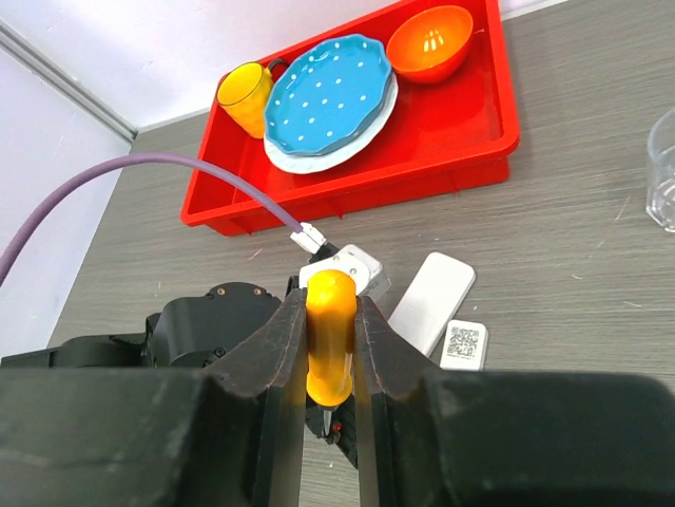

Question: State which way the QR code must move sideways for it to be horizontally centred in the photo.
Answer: left

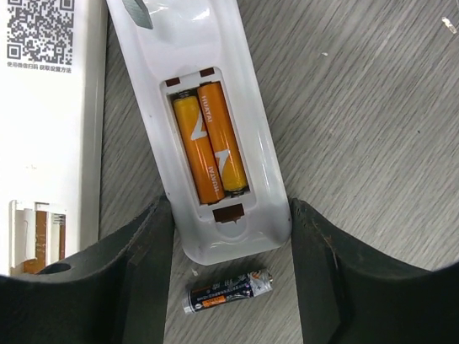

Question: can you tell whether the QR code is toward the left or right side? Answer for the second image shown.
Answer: left

